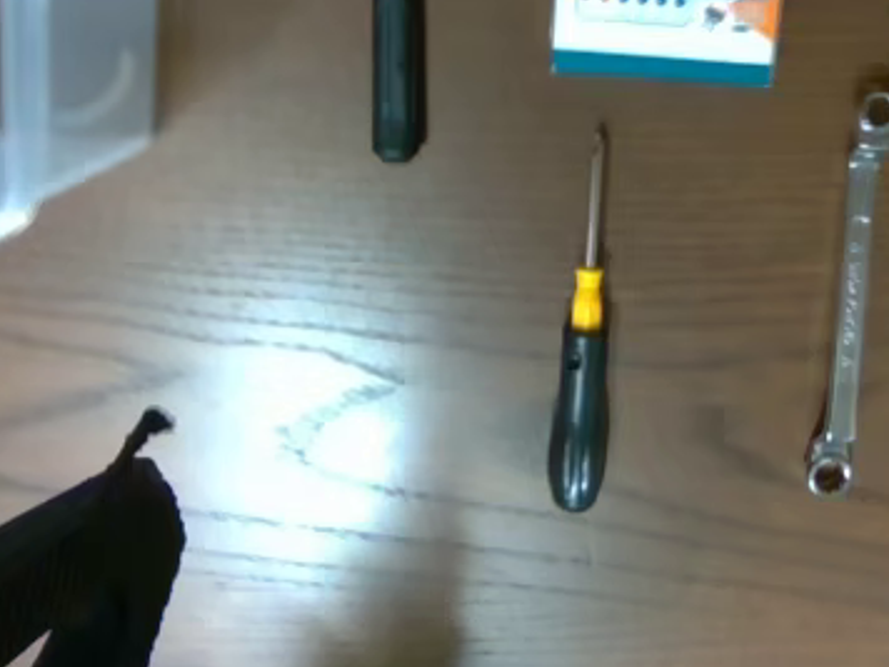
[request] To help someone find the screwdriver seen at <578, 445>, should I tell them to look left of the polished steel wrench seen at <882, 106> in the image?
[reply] yes
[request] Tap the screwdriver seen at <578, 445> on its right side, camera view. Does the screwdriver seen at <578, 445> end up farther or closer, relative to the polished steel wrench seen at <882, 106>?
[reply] farther
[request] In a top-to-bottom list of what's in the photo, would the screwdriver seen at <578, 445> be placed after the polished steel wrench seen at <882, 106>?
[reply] yes
